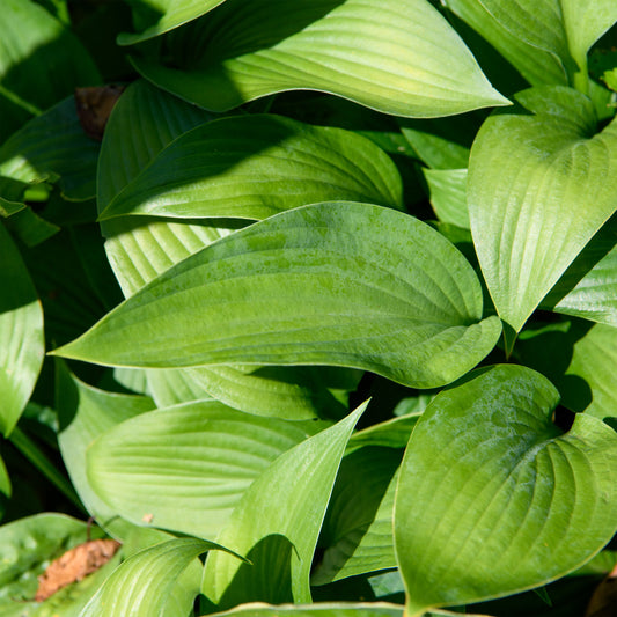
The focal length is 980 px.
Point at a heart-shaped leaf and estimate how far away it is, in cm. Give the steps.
Pixel: (308, 302)
Opposite edges: (58, 351), (478, 288)
Size in pixels = √((478 - 58)² + (351 - 288)²) = 425 px
Actual size ≈ 16.4 cm
Depth = focal length · actual size / size in pixels = 980 · 16.4 / 425 = 37.8 cm
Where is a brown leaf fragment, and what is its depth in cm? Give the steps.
Pixel: (75, 566)
Opposite edges: (35, 596), (115, 541)
Size in pixels = √((115 - 35)² + (596 - 541)²) = 97 px
Actual size ≈ 4.7 cm
Depth = focal length · actual size / size in pixels = 980 · 4.7 / 97 = 47.5 cm
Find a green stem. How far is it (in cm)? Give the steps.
Pixel: (44, 465)
Opposite edges: (13, 430), (87, 513)
Size in pixels = √((87 - 13)² + (513 - 430)²) = 111 px
Actual size ≈ 5.5 cm
Depth = focal length · actual size / size in pixels = 980 · 5.5 / 111 = 48.6 cm
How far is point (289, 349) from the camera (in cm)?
36.4
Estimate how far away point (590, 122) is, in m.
0.442
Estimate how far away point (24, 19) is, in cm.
50.9
